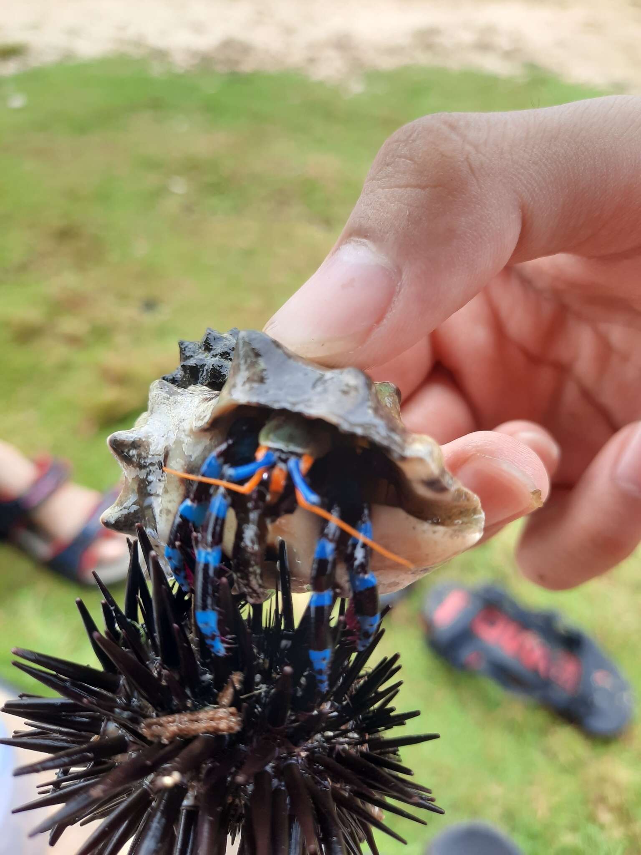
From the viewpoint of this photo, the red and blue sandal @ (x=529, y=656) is 820 mm away.
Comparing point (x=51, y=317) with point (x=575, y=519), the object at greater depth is point (x=51, y=317).
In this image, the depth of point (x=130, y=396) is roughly 1042 mm.
